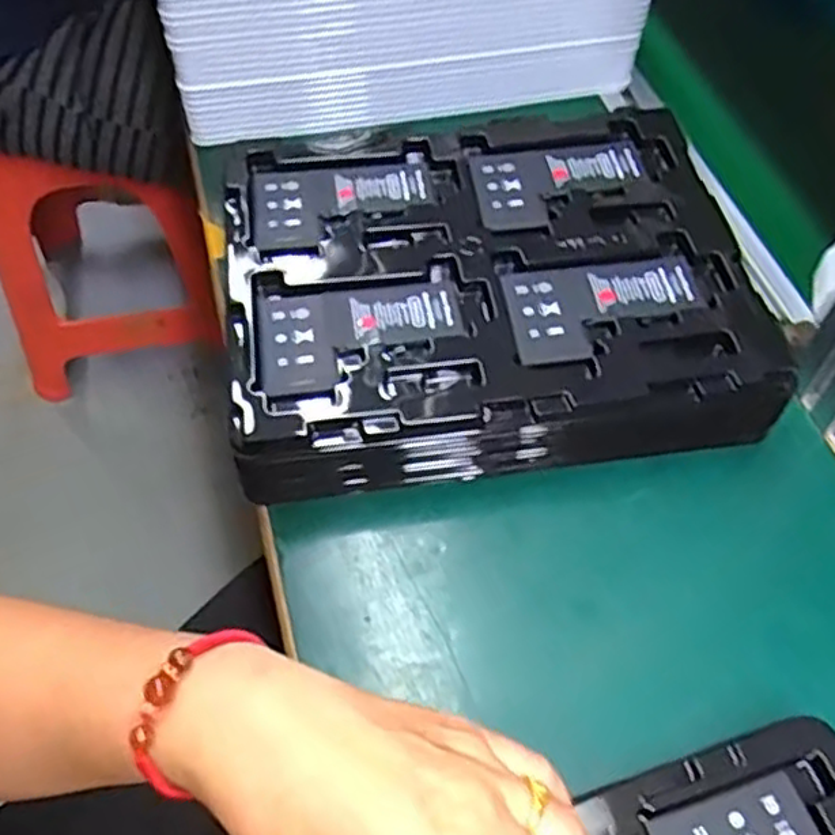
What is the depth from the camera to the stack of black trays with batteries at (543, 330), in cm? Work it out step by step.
Opposite edges: (230, 402), (785, 333)
Real size across the view: about 31.4 cm
Size in the image = sqrt((785 - 230)^2 + (402 - 333)^2) = 559 px
Focal length: about 820 px
Distance from the camera = focal length * real size / size in the image = 820 * 31.4 / 559 = 46.1 cm
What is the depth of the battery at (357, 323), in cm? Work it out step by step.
Opposite edges: (257, 349), (464, 330)
Real size across the view: about 10.6 cm
Size in the image = sqrt((464 - 257)^2 + (349 - 330)^2) = 208 px
Distance from the camera = focal length * real size / size in the image = 820 * 10.6 / 208 = 41.8 cm
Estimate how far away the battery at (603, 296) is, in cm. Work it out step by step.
Opposite edges: (510, 321), (706, 300)
Real size across the view: about 10.4 cm
Size in the image = sqrt((706 - 510)^2 + (321 - 300)^2) = 197 px
Distance from the camera = focal length * real size / size in the image = 820 * 10.4 / 197 = 43.3 cm
